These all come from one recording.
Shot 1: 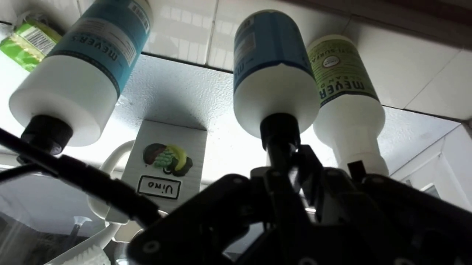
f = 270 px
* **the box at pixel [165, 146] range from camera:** 0.422 m
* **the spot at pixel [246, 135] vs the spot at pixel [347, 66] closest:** the spot at pixel [347, 66]
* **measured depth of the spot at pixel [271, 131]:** 0.168 m
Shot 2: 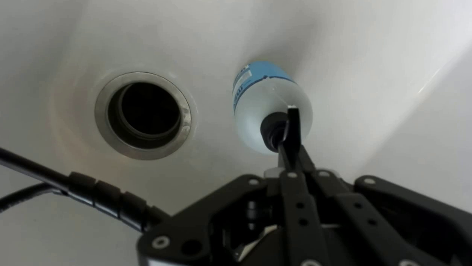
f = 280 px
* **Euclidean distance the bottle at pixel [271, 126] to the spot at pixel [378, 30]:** 0.223 m
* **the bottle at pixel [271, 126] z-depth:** 0.186 m
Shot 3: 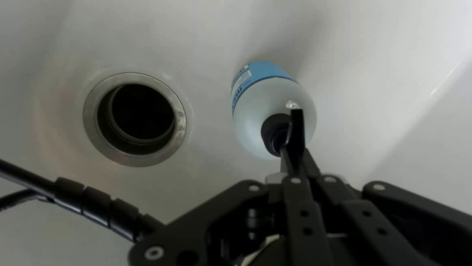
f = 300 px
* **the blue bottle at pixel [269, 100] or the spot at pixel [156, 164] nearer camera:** the blue bottle at pixel [269, 100]
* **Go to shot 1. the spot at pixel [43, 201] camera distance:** 0.680 m
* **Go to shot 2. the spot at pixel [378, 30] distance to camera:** 0.316 m
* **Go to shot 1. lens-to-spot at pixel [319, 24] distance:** 0.315 m
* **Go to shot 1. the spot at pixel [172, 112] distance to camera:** 0.431 m
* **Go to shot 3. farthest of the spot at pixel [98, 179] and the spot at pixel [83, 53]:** the spot at pixel [98, 179]
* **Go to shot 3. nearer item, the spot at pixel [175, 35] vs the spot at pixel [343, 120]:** the spot at pixel [175, 35]
